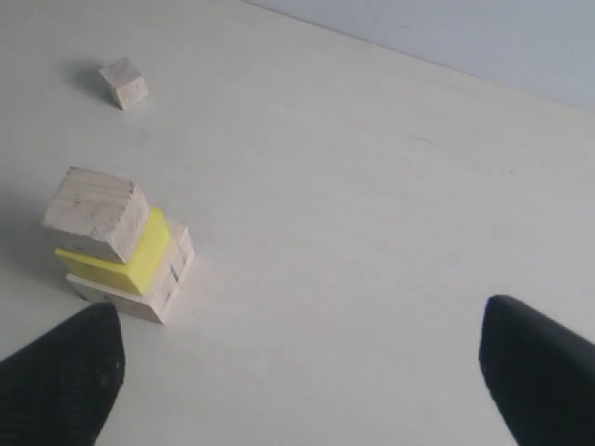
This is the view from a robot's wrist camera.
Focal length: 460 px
To make the centring error on the medium-small pale cube near (126, 83) worse, should the camera be rotated left or right?
a. right
b. left
-> a.
By the rule that equal-sized things look smaller with distance, which of two equal-sized objects at these positions would seem smallest, the yellow cube near (131, 278) or the medium-small pale cube near (126, 83)?
a. the yellow cube
b. the medium-small pale cube
-> b.
In standard image coordinates, where y grows downward, which of the medium-small pale cube near (126, 83) or the yellow cube near (131, 278) has the smaller y value?
a. the yellow cube
b. the medium-small pale cube
-> b.
In a depth map from this camera where larger values mean farther, would the medium-small pale cube near (126, 83) have a smaller value than the yellow cube near (131, 278)?
a. yes
b. no
-> b.
